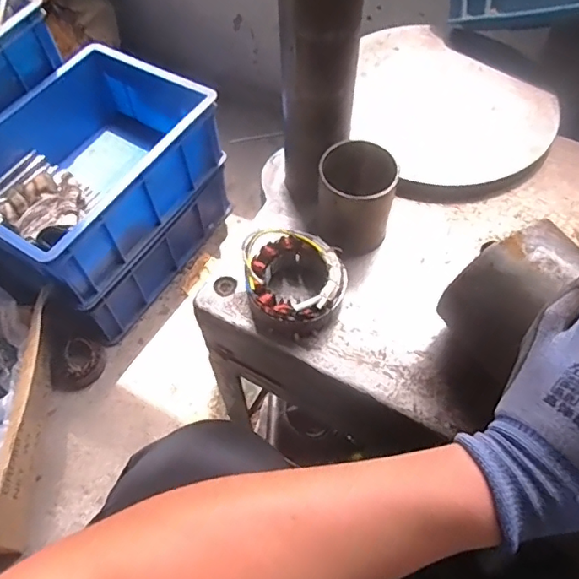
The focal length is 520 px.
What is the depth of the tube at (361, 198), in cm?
47.8
